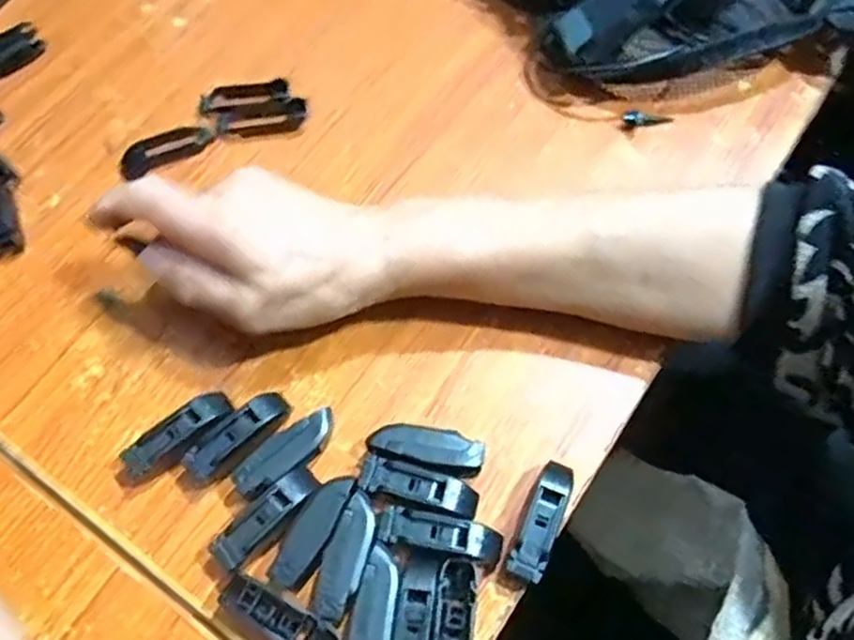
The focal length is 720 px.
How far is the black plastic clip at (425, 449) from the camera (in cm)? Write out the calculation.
Opposite edges: (368, 436), (482, 466)
Actual span ≈ 5.6 cm
Span in pixels = sqrt((482 - 368)^2 + (466 - 436)^2) = 118 px
Distance from the camera = focal length * actual span / span in pixels = 720 * 5.6 / 118 = 34.2 cm
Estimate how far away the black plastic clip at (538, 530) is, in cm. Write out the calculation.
Opposite edges: (562, 464), (519, 580)
Actual span ≈ 5.6 cm
Span in pixels = sqrt((562 - 519)^2 + (580 - 464)^2) = 124 px
Distance from the camera = focal length * actual span / span in pixels = 720 * 5.6 / 124 = 32.5 cm
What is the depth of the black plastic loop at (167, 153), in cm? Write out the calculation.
Opposite edges: (119, 169), (215, 131)
Actual span ≈ 6.2 cm
Span in pixels = sqrt((215 - 119)^2 + (169 - 131)^2) = 103 px
Distance from the camera = focal length * actual span / span in pixels = 720 * 6.2 / 103 = 43.3 cm
